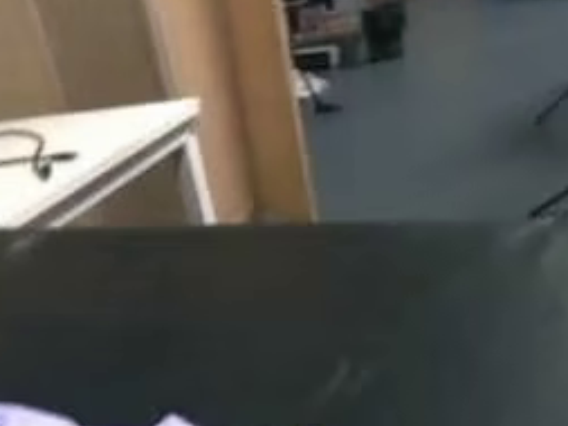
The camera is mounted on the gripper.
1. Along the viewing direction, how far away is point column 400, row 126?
That's 3722mm.
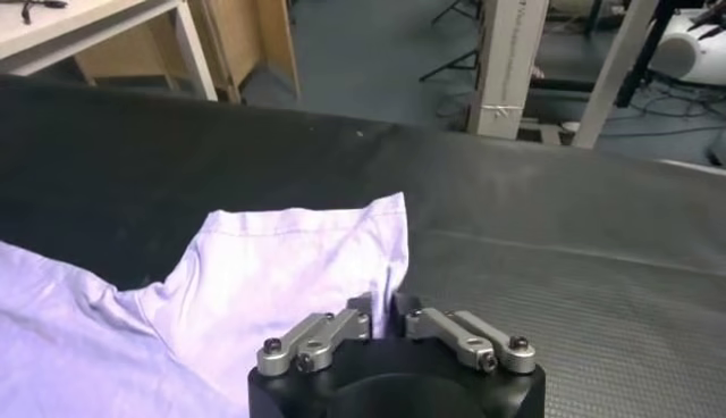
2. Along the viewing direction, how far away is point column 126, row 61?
That's 2061mm.
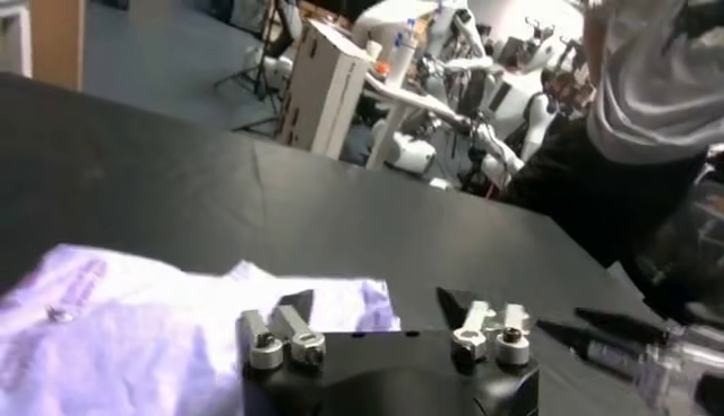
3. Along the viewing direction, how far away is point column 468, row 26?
That's 2522mm.
